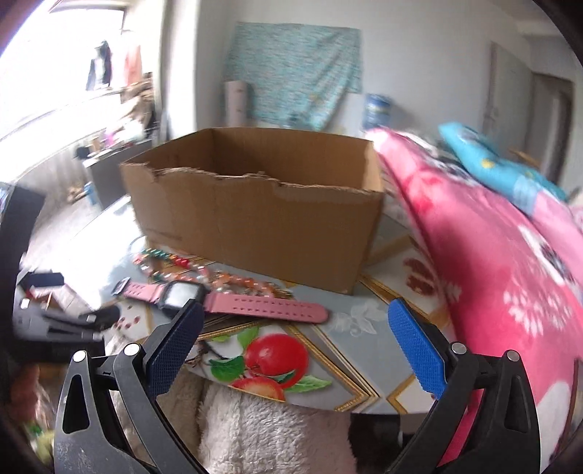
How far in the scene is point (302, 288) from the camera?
0.682 feet

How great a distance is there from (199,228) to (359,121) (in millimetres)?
2277

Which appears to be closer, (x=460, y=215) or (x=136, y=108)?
(x=460, y=215)

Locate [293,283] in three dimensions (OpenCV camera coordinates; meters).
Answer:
(-0.005, 0.042, 0.213)

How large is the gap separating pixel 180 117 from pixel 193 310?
6.818 feet

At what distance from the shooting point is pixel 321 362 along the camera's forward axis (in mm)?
147

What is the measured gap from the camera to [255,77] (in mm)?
1792

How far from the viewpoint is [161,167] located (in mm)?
266

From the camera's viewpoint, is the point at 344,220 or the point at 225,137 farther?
the point at 225,137

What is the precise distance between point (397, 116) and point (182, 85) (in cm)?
206.9

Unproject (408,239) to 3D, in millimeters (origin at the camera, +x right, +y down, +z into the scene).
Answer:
(151, 0, 284)

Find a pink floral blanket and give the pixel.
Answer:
(492, 255)

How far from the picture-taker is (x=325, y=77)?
5.774 feet

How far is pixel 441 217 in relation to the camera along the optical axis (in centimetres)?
33.6

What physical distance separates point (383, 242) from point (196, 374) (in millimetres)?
251

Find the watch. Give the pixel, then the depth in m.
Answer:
(233, 301), 0.179 m

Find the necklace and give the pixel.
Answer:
(204, 274)

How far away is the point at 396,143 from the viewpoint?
26.67 inches

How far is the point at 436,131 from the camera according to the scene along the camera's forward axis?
1.879 meters

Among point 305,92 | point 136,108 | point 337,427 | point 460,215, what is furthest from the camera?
point 305,92
